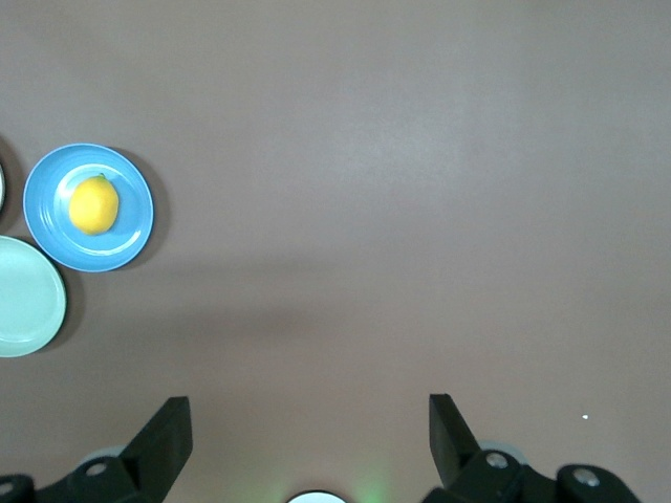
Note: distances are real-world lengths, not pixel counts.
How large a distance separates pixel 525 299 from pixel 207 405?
1.874 feet

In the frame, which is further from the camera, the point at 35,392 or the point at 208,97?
the point at 35,392

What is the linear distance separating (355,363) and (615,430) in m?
0.47

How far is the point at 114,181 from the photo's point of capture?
0.64m

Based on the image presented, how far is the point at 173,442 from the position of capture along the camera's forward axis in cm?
13.3

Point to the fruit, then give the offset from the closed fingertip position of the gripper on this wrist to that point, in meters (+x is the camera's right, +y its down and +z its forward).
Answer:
(93,204), offset (-0.349, -0.131, 0.430)

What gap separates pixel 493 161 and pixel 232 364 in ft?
1.78

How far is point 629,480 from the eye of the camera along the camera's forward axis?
71.9 cm

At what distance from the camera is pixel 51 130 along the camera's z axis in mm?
634

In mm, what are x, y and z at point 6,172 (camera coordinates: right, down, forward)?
(-531, -130, 644)

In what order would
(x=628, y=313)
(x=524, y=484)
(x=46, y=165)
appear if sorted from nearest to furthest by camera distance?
(x=524, y=484), (x=46, y=165), (x=628, y=313)

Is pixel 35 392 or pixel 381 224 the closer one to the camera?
pixel 381 224

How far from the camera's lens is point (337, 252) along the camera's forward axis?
660 mm

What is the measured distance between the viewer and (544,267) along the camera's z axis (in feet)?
2.17

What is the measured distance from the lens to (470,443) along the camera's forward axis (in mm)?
115

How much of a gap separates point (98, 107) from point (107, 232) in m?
0.20

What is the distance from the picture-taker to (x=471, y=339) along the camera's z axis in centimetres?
68.1

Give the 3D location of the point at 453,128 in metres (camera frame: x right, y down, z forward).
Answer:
(0.180, -0.195, 0.631)
